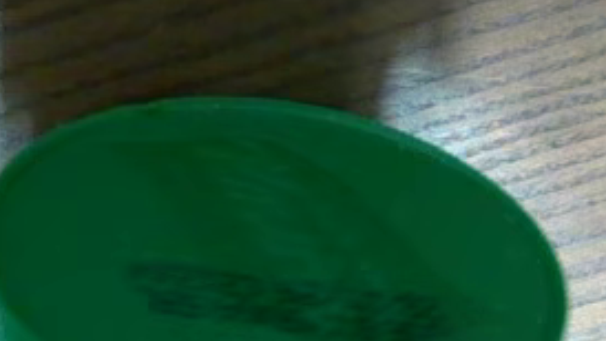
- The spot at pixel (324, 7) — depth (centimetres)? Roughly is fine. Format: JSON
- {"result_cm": 11}
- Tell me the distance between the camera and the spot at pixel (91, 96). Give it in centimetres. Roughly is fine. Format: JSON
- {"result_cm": 11}
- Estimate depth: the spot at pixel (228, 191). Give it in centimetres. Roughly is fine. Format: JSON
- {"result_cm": 9}
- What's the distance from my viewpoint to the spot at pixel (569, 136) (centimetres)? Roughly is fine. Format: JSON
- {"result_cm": 13}
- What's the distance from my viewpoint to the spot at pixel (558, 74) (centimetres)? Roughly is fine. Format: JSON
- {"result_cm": 12}
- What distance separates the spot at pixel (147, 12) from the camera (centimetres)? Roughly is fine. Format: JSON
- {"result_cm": 10}
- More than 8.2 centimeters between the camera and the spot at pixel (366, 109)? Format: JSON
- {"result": true}
